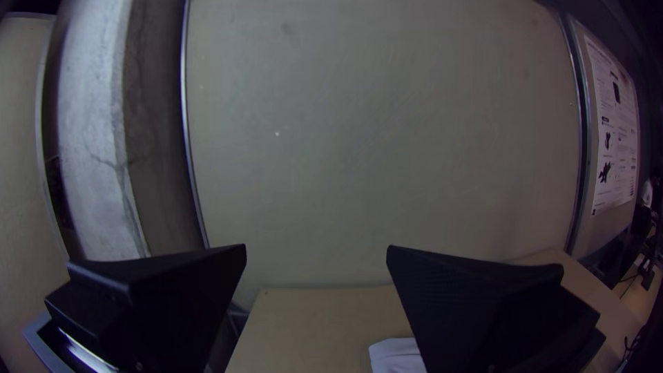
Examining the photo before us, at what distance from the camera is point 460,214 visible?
2.042 feet

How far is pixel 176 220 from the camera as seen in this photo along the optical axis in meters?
0.625

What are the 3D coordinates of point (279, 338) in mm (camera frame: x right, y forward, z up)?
(-91, 500, -366)

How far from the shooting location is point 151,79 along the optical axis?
0.496m

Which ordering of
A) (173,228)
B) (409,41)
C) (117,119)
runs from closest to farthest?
(117,119) → (409,41) → (173,228)

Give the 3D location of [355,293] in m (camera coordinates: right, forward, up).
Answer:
(0.113, 0.648, -0.305)

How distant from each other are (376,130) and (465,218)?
38.7 centimetres

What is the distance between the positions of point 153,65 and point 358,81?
58.2 cm

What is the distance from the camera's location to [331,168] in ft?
2.047

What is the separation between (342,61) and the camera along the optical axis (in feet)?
1.821

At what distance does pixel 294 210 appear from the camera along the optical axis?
659mm

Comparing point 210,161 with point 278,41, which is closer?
point 278,41

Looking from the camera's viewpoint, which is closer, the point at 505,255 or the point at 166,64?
the point at 166,64

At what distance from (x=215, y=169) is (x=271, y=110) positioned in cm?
23.7

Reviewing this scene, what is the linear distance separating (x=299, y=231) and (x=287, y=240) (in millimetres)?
45

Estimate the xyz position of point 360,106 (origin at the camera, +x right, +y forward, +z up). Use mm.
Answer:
(113, 580, 214)

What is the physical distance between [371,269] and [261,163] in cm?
44.8

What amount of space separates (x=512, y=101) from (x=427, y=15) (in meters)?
0.374

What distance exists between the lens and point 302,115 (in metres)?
0.597

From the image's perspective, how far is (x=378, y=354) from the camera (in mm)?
404

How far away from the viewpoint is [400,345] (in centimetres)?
41.4

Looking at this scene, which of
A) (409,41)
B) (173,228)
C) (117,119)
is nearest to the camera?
(117,119)

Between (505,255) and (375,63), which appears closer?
(375,63)
